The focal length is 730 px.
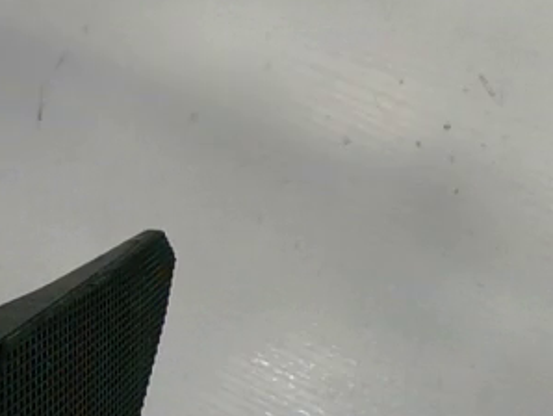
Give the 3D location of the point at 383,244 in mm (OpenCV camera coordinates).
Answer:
(50, 17, 342)

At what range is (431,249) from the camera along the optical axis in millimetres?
333

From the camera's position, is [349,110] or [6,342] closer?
[6,342]

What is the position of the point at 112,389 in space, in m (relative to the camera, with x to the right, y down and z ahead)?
(-0.027, 0.030, 0.130)

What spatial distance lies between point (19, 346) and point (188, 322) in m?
0.28

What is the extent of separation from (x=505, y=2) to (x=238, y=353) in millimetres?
213

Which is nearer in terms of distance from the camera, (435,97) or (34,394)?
(34,394)

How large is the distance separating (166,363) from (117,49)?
0.17m

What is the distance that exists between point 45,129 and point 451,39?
0.23 metres

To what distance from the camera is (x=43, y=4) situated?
0.45 meters

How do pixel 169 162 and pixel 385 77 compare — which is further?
pixel 169 162

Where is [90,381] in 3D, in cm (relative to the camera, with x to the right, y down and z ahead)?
(-2.8, 2.6, 12.0)

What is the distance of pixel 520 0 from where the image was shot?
0.34 metres

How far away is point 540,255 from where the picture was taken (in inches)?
12.34

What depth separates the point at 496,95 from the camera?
33.3 centimetres

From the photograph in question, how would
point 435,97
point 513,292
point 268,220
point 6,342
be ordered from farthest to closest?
point 268,220, point 435,97, point 513,292, point 6,342

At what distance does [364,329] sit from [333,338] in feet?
0.05

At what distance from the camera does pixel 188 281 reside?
14.86 inches

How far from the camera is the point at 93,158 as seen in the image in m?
0.41

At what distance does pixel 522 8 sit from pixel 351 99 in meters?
0.10

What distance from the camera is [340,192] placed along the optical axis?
35.5 cm

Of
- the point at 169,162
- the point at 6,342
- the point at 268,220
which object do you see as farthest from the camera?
the point at 169,162

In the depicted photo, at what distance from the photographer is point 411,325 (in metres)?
0.33
